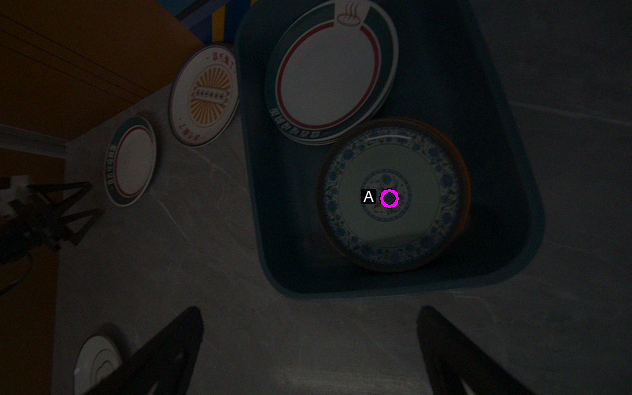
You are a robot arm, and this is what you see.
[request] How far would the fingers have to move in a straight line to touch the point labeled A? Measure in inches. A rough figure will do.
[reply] ~7 inches
